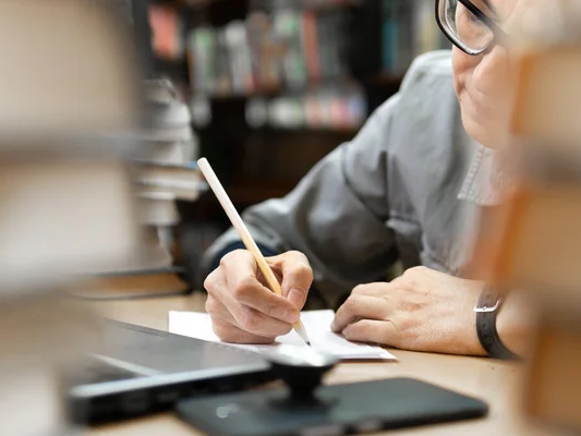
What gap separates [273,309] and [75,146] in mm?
519

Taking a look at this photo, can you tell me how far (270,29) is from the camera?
3.48 metres

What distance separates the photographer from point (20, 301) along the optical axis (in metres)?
0.34

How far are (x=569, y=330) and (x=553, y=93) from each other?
0.35 ft

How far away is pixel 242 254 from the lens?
94cm

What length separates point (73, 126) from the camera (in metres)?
0.34

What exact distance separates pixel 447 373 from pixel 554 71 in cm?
46

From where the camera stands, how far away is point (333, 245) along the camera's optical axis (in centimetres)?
147

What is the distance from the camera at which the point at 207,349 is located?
67cm

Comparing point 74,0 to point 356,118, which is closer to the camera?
point 74,0

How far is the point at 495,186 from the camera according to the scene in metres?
0.39

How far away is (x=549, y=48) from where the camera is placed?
341 mm

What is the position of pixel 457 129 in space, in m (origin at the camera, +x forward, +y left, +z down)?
(1.37, -0.29, -0.16)

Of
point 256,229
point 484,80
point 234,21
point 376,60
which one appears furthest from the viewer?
point 234,21

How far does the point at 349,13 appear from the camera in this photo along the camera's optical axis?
3233 mm

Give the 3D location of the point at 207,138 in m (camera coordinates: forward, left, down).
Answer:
(3.80, 0.40, -0.38)

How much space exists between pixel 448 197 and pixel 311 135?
2.23 m

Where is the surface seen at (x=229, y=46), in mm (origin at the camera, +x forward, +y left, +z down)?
(3636, 283, -796)

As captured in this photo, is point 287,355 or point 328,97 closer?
point 287,355

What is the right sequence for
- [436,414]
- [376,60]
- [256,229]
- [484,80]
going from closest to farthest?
[436,414] < [484,80] < [256,229] < [376,60]

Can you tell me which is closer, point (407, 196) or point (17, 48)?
point (17, 48)

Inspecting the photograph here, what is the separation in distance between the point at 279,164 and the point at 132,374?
125 inches

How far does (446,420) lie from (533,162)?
247 mm
